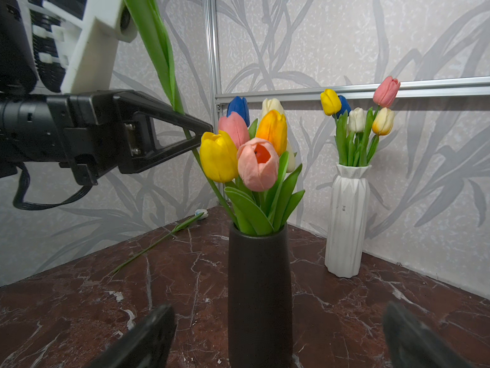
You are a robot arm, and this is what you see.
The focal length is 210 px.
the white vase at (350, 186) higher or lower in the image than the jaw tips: higher
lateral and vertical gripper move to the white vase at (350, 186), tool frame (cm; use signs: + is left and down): -15.5, +9.9
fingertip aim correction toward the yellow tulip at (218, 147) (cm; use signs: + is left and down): +4.7, -3.6
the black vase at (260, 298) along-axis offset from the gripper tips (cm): 11.1
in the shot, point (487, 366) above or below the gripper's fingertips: below
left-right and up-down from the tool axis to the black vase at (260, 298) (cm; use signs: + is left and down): +1.7, +13.2
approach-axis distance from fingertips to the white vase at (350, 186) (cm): 32.7
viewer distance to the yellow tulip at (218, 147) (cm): 18.1
